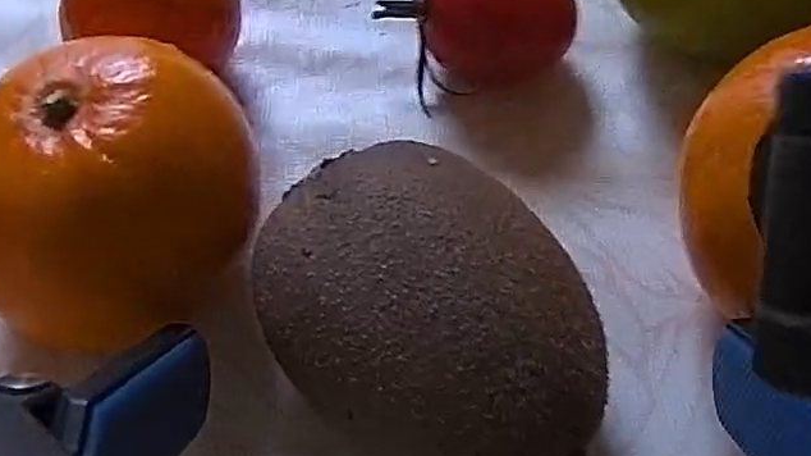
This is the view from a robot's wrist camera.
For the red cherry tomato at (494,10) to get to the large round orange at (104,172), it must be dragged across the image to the left.
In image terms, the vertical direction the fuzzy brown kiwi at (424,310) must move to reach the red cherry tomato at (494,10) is up.
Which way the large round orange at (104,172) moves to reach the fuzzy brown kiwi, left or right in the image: right.
